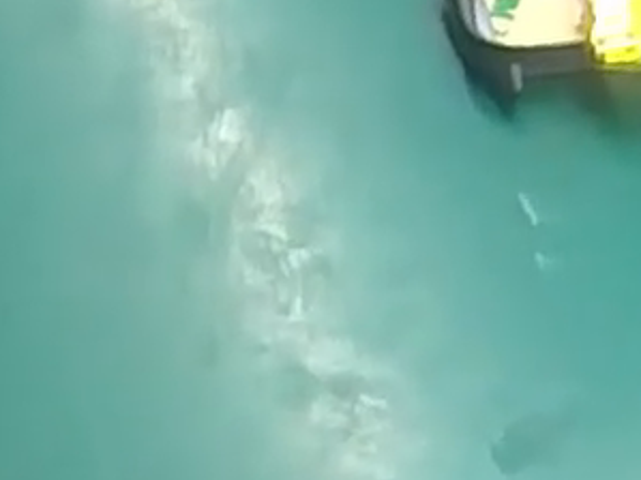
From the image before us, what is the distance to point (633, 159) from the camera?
8.12 inches

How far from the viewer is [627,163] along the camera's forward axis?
206mm

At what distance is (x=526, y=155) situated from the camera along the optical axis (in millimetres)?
210

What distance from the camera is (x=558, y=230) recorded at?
0.666 feet

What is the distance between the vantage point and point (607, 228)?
0.202 m

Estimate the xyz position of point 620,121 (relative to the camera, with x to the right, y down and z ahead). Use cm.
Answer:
(4.5, -1.8, 20.9)

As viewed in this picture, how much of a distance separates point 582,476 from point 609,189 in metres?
0.044

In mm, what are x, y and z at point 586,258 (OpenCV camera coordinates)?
(38, 3, 200)

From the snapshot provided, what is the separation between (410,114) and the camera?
0.744ft

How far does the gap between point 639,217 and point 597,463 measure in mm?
38

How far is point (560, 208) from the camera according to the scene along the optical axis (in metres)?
0.204

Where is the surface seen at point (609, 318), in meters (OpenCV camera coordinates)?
(0.040, 0.011, 0.195)

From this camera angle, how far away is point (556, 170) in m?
0.208

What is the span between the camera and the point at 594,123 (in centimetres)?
21.0

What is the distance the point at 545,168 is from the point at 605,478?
0.159 feet
